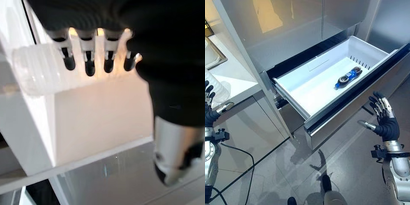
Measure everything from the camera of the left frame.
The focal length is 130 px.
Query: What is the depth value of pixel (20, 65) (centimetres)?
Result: It's about 13.9 centimetres away.
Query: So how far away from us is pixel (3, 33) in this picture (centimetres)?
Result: The depth is 13.4 centimetres.
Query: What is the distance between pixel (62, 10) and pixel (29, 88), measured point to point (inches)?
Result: Around 4.2 inches.
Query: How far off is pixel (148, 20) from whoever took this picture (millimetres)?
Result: 51 millimetres or so.
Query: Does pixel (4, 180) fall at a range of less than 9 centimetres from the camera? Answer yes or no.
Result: No.
